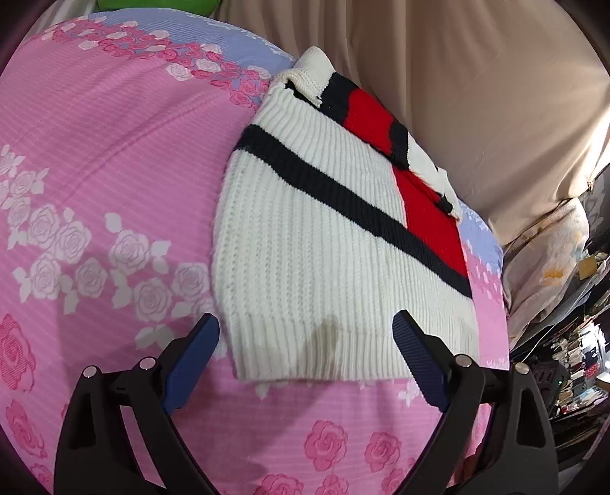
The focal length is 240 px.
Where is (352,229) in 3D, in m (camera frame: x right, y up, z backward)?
(0.043, 0.018, -0.204)

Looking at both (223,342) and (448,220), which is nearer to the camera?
(223,342)

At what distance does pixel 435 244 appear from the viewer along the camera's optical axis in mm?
314

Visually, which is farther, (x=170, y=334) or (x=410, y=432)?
(x=410, y=432)

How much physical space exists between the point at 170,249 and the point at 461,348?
13.76 inches

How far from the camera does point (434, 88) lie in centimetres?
38.5

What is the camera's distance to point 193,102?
16.9 cm

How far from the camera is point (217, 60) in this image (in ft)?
0.740

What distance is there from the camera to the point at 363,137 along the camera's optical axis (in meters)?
0.313

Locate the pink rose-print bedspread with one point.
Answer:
(95, 160)

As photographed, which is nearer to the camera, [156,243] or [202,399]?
[202,399]

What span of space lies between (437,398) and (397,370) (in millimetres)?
115

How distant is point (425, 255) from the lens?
274mm

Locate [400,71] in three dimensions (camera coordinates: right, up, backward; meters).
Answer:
(0.221, 0.406, -0.387)

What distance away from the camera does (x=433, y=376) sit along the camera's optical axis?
6.9 centimetres

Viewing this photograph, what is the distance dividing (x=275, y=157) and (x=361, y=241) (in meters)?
0.104

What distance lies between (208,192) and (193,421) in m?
0.138

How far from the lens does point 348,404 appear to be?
0.132 meters

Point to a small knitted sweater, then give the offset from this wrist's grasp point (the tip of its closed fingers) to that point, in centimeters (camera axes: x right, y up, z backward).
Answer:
[320,244], offset (1.3, 3.9, -4.5)
